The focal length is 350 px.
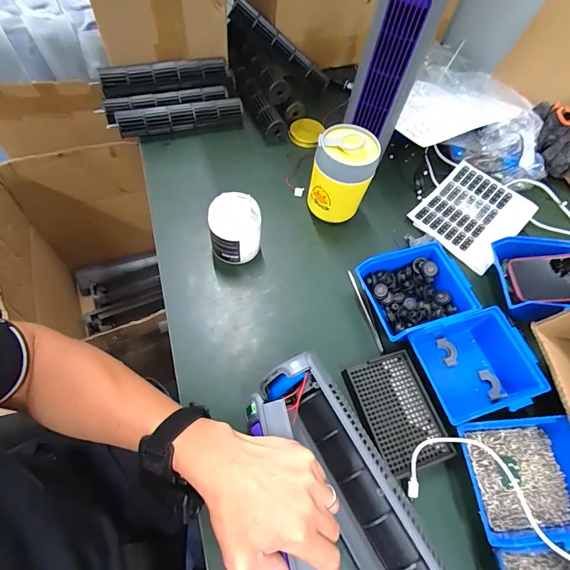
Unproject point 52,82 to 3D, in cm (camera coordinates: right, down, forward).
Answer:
(-68.3, -59.6, 102.6)

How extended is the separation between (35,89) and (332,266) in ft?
3.608

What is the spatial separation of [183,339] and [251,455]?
210 millimetres

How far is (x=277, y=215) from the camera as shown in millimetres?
607

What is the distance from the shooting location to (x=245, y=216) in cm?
51.9

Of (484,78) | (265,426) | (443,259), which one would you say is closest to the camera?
(265,426)

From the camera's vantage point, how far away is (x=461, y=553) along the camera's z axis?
1.257 feet

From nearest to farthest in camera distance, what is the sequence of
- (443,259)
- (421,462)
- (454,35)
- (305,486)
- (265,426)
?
(305,486) → (265,426) → (421,462) → (443,259) → (454,35)

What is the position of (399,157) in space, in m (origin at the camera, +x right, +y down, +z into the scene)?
(0.230, -0.256, 0.699)

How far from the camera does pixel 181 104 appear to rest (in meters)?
0.650

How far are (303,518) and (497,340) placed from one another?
0.370 metres

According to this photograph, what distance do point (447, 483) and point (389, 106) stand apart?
532mm

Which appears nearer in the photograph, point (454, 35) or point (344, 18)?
point (344, 18)

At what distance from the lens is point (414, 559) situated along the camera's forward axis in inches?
12.86

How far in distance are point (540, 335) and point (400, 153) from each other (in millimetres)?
430

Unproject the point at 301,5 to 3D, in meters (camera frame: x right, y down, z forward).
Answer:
(0.033, -0.559, 0.697)

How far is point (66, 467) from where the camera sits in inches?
18.16

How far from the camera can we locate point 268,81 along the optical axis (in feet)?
2.225

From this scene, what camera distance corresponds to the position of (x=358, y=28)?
76.1 centimetres

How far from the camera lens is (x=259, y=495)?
0.936 ft

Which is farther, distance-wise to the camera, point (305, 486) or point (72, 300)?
point (72, 300)

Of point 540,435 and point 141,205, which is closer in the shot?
point 540,435

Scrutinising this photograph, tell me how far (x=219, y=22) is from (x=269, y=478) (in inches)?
30.34
